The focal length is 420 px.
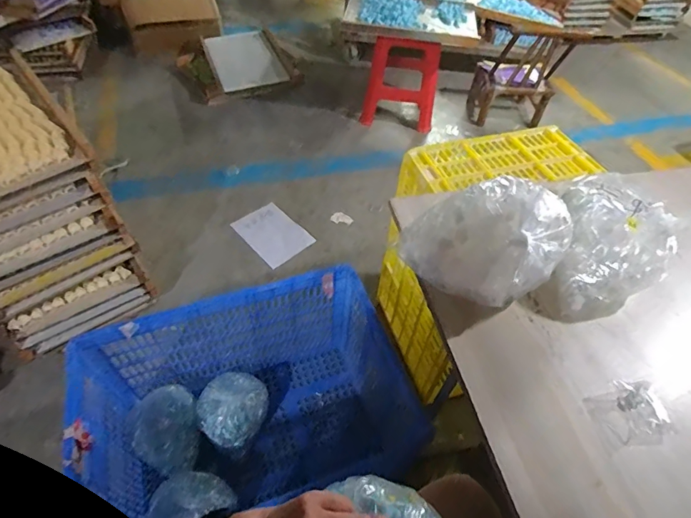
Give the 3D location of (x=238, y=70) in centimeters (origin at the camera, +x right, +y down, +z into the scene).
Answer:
(-50.2, -88.2, 198.4)

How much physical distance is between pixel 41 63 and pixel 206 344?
62.01 inches

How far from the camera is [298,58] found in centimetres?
209.8

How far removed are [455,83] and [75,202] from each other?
6.457ft

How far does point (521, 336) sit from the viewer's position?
0.585m

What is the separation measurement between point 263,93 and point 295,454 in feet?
5.076

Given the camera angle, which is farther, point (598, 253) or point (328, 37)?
point (328, 37)

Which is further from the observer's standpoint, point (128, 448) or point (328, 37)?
point (328, 37)

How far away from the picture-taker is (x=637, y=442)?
0.494 m

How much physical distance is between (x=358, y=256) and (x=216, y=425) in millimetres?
758

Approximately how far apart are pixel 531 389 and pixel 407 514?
229mm

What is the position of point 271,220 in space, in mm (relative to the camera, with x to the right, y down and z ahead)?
(-281, -148, 1612)

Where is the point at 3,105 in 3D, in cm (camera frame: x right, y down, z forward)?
(-82.2, -37.0, 102.0)

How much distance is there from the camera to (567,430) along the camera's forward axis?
507 millimetres

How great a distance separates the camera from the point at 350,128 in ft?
6.428

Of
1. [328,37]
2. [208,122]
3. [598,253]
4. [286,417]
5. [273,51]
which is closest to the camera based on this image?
[598,253]

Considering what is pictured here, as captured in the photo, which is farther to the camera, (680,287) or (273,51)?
(273,51)

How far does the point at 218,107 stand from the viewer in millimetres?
1915

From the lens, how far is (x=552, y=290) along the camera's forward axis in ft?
2.024

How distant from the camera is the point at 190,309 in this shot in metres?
0.960

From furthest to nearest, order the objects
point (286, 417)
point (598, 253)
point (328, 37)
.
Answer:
point (328, 37), point (286, 417), point (598, 253)

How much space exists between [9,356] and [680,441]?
1426mm

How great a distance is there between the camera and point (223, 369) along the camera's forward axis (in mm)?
1155
